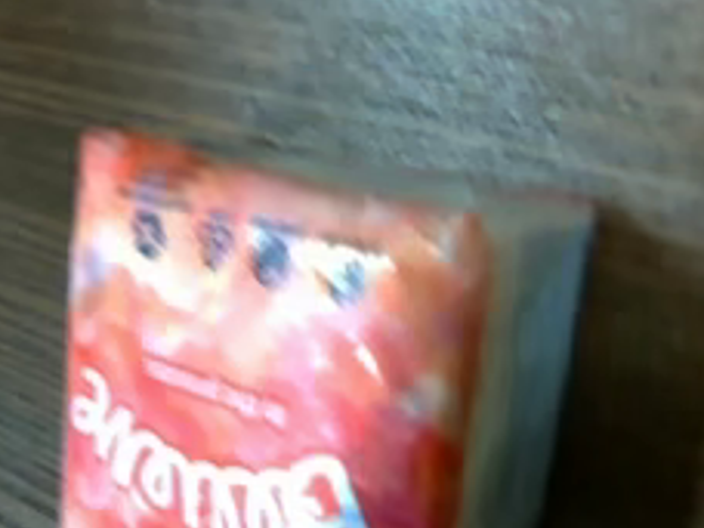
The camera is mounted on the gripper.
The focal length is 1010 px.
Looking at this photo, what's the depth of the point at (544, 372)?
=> It's 3.9 inches away.
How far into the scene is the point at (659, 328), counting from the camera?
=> Depth: 4.0 inches.
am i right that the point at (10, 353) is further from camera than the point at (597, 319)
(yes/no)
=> yes
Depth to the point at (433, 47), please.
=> About 4.5 inches.
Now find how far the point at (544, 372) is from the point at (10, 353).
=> My estimate is 3.8 inches.
